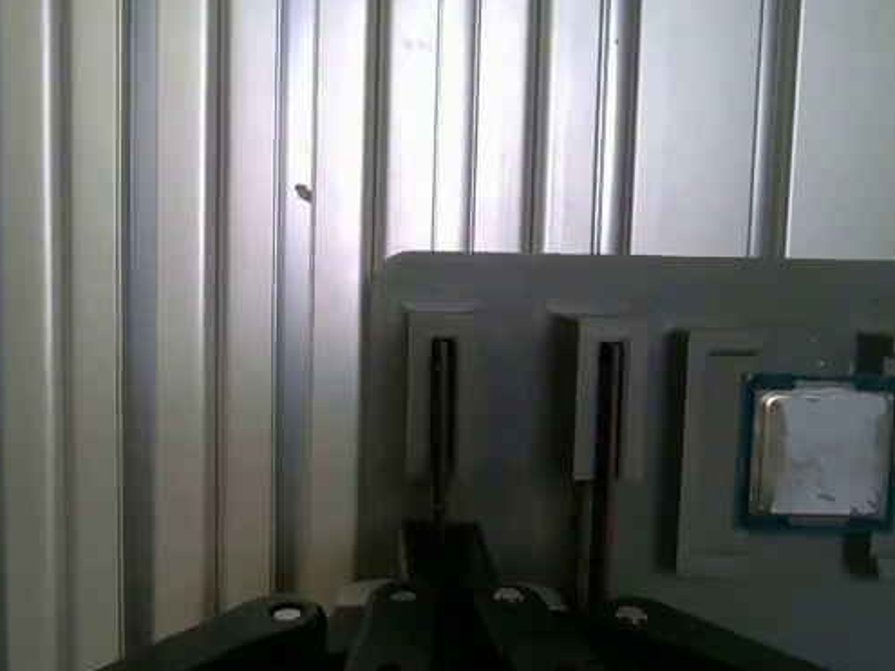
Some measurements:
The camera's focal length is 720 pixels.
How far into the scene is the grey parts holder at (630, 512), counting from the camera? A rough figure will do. 0.17 m
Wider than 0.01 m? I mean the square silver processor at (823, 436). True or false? true
